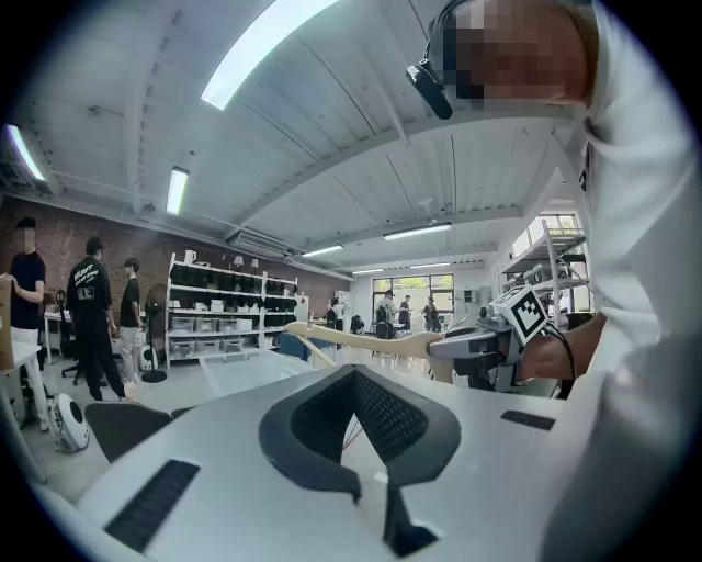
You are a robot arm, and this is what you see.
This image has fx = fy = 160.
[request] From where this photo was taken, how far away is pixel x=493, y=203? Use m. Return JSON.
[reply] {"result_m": 2.166}
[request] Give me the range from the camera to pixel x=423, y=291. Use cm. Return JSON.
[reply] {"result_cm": 518.1}
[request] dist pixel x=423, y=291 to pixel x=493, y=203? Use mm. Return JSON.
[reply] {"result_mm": 3441}
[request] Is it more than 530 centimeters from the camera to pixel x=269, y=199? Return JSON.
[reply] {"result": false}
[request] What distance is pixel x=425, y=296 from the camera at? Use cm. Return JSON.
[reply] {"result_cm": 516.5}
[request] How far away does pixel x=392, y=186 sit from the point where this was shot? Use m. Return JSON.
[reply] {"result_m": 2.131}
